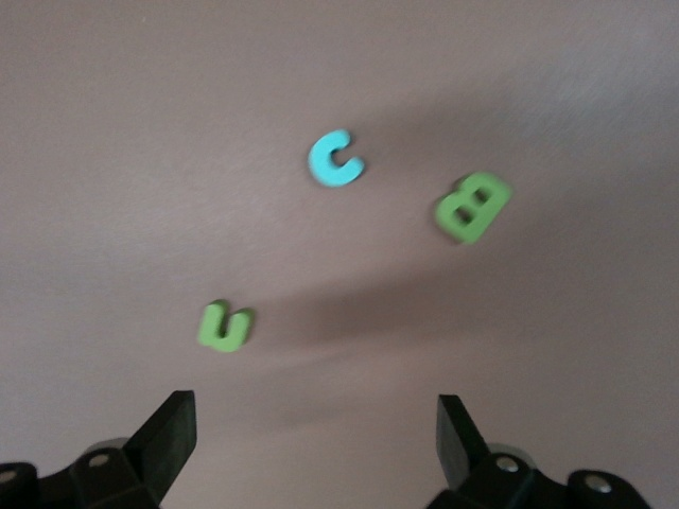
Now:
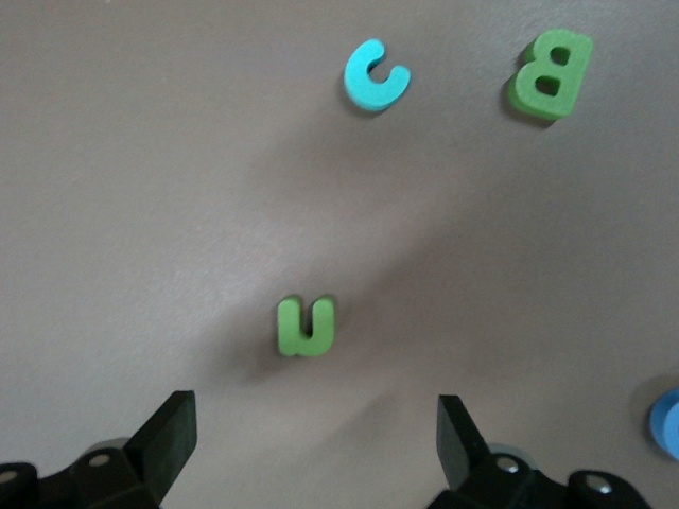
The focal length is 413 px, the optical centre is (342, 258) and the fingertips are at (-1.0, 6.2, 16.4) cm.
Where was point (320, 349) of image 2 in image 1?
[229, 347]
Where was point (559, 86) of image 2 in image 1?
[473, 219]
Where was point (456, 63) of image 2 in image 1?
[403, 170]
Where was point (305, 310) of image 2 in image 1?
[228, 315]
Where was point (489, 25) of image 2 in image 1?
[439, 150]
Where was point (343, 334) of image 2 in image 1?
[252, 342]
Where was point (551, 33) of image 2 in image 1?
[482, 175]
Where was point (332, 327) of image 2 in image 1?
[245, 334]
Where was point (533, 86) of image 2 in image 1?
[451, 212]
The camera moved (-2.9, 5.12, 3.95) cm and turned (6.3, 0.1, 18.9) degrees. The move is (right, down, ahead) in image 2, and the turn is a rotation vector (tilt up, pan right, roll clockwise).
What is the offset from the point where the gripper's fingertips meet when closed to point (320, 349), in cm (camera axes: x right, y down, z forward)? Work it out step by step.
In image 1: (229, 347)
Lens distortion: small
Without the rotation = (229, 347) rotated by (-6.3, -0.1, -18.9) degrees = (268, 429)
Disparity in y = 429 - 349 = 80 px
Pixels from centre = 429 - 258 = 171 px
Depth = (focal length × move down - pixels from centre × move ahead) / disparity = (413 × 5.12 - 171 × 3.95) / 80 = (2114.56 - 675.45) / 80 = 1439.11 / 80 = 18.0 cm
Right of the camera = (x - centre x) × depth / focal length = (320 - 342) × 18.0 / 413 = -1.0 cm
Down from the camera = (y - centre y) × depth / focal length = (349 - 258) × 18.0 / 413 = 4.0 cm
From the fingertips = (right, down, depth) - fingertips = (-1.0, 4.0, 18.0) - (-1.0, 6.2, 16.4) = (0.0, -2.2, 1.6) cm
Would closing now pinch that exact spot? no
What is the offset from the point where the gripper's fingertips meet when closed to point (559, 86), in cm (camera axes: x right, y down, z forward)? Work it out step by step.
In image 1: (473, 219)
Lens distortion: small
Without the rotation = (473, 219) rotated by (-6.3, -0.1, -18.9) degrees = (459, 224)
Disparity in y = 224 - 86 = 138 px
Pixels from centre = 224 - 258 = -34 px
Depth = (focal length × move down - pixels from centre × move ahead) / disparity = (413 × 5.12 - (-34) × 3.95) / 138 = (2114.56 - (-134.3)) / 138 = 2248.86 / 138 = 16.3 cm
Right of the camera ≈ 8.7 cm
Down from the camera ≈ -6.9 cm
From the fingertips = (right, down, depth) - fingertips = (8.7, -6.9, 16.3) - (-1.0, 6.2, 16.4) = (9.7, -13.1, -0.1) cm
Would closing now pinch that exact spot? no
